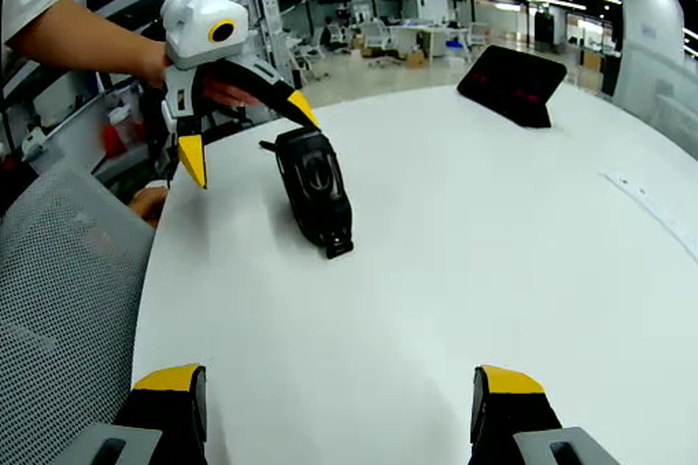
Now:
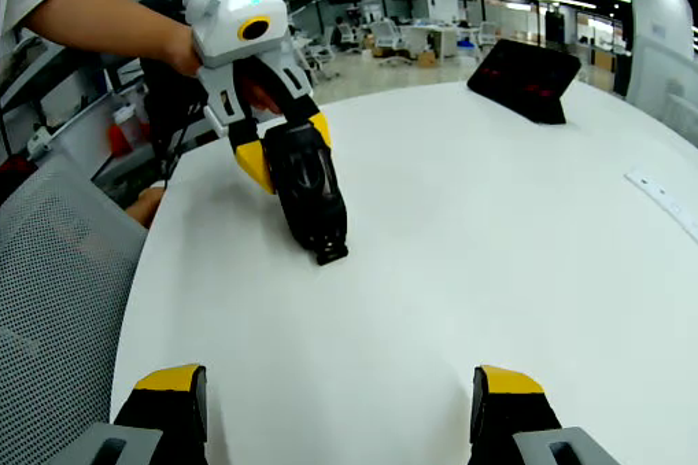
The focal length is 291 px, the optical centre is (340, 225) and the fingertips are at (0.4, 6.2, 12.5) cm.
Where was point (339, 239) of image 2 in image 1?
[346, 235]
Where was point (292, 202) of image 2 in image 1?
[303, 202]
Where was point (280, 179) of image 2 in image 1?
[291, 180]
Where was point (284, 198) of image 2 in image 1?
[294, 198]
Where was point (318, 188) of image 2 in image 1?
[328, 190]
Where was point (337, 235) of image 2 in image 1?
[344, 231]
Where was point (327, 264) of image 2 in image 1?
[334, 257]
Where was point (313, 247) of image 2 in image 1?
[322, 243]
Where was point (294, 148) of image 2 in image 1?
[306, 154]
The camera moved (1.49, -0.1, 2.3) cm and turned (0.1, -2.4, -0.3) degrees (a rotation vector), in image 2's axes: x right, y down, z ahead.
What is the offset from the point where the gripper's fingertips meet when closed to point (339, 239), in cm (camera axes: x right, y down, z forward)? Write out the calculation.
Match in image 1: (346, 235)
Lens distortion: small
Without the rotation = (346, 235) rotated by (-0.1, 2.4, 0.3) degrees = (358, 236)
Parallax in x = 358 - 339 = 19 px
Pixels from centre = 358 - 340 = 18 px
Depth = (focal length * move right - pixels from centre * move ahead) / parallax = (291 * 1.49 - 18 * 2.3) / 19 = (433.59 - 41.4) / 19 = 392.19 / 19 = 20.6 cm
Right of the camera = (x - centre x) * depth / focal length = (339 - 340) * 20.6 / 291 = -0.1 cm
Down from the camera = (y - centre y) * depth / focal length = (239 - 225) * 20.6 / 291 = 1.0 cm
Offset = (right, down, depth) - fingertips = (-0.1, 1.0, 20.6) - (0.4, 6.2, 12.5) = (-0.5, -5.2, 8.1) cm
Between the fingers? no
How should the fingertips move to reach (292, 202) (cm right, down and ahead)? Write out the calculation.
Match in image 1: (303, 202)
Lens distortion: small
Without the rotation = (303, 202) rotated by (-0.1, 2.4, 0.3) degrees = (315, 202)
Parallax in x = 315 - 292 = 23 px
Pixels from centre = 315 - 340 = -25 px
Depth = (focal length * move right - pixels from centre * move ahead) / parallax = (291 * 1.49 - (-25) * 2.3) / 23 = (433.59 - (-57.5)) / 23 = 491.09 / 23 = 21.4 cm
Right of the camera = (x - centre x) * depth / focal length = (292 - 340) * 21.4 / 291 = -3.5 cm
Down from the camera = (y - centre y) * depth / focal length = (202 - 225) * 21.4 / 291 = -1.7 cm
Offset = (right, down, depth) - fingertips = (-3.5, -1.7, 21.4) - (0.4, 6.2, 12.5) = (-3.9, -7.9, 8.9) cm
Between the fingers? no
